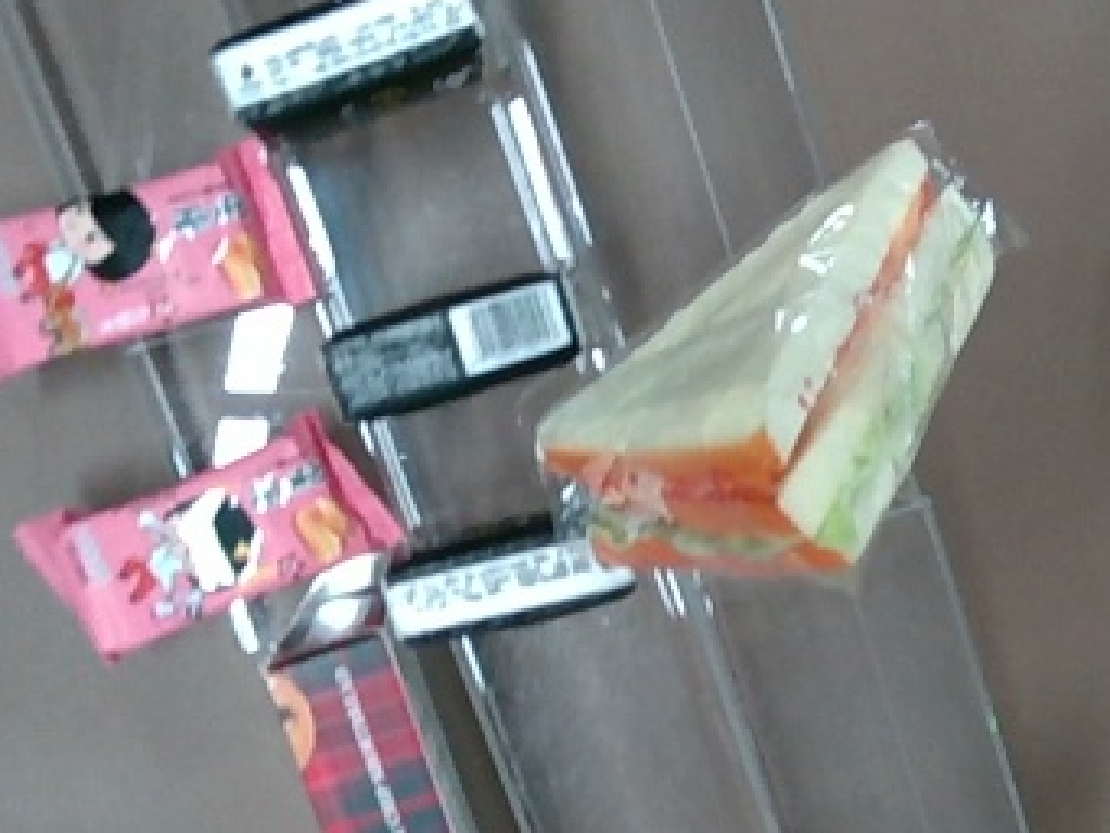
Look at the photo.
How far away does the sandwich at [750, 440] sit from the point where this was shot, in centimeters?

That's 26.5 centimeters.

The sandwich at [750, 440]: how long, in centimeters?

Around 14.5 centimeters, longest side.

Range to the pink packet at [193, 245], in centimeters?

Depth: 42.8 centimeters.

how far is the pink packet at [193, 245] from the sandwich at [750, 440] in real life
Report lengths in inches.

That's roughly 10.1 inches.

